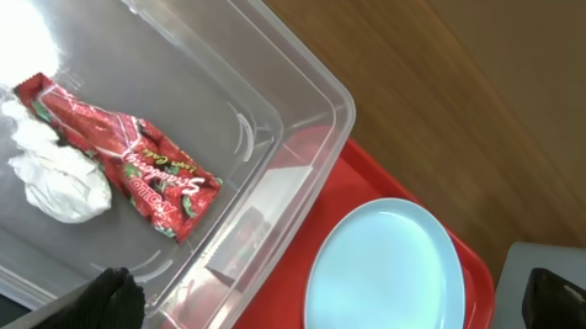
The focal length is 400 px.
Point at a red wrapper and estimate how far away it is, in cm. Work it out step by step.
Pixel: (123, 159)
Opposite edges: (35, 76), (202, 217)
Size in the image = sqrt((202 - 35)**2 + (217 - 76)**2) = 219 px
Actual size ~ 13.6 cm
Distance = focal length * actual size / size in the image = 400 * 13.6 / 219 = 24.8 cm
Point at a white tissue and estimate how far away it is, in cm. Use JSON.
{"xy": [62, 176], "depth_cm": 22.5}
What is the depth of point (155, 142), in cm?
27.4
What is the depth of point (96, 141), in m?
0.253
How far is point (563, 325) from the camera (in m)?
0.079
